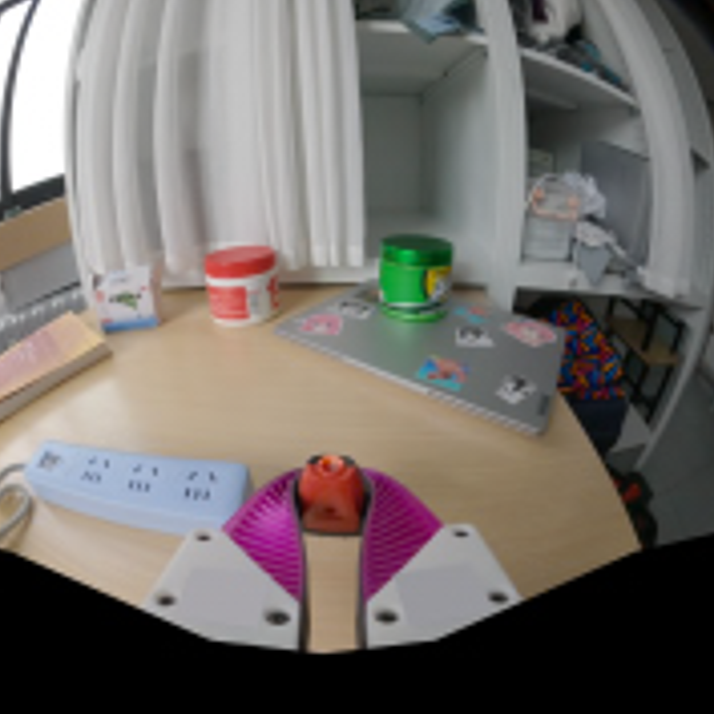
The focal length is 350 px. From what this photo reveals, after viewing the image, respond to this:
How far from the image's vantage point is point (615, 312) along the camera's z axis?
1244mm

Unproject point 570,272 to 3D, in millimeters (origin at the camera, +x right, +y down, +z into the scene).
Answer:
(397, -146, 547)

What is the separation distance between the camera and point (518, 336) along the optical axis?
385mm

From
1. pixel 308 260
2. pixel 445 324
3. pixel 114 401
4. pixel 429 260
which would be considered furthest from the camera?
pixel 308 260

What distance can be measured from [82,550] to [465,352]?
386mm

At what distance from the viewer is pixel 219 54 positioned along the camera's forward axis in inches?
14.07

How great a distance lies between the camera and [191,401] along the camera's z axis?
12.29 inches

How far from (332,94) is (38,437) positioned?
1.791 feet

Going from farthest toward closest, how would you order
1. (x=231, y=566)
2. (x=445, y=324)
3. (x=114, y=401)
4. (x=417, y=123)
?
(x=417, y=123) → (x=445, y=324) → (x=114, y=401) → (x=231, y=566)

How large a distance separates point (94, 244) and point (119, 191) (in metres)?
0.095

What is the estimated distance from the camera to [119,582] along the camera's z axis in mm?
143

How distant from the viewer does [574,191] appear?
0.511 meters

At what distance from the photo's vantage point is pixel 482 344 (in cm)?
37.2

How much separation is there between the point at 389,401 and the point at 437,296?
0.156 metres

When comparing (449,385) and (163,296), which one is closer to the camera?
(449,385)

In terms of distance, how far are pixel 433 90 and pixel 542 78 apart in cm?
35.4

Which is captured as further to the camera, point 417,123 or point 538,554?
point 417,123

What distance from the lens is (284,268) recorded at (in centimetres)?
48.3

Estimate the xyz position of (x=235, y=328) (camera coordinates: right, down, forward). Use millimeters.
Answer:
(-158, -36, 444)

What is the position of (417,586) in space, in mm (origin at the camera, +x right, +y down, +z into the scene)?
(17, 58, 74)

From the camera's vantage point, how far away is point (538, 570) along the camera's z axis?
6.47 inches

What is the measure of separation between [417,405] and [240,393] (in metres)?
0.167

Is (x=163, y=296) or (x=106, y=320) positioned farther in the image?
(x=163, y=296)
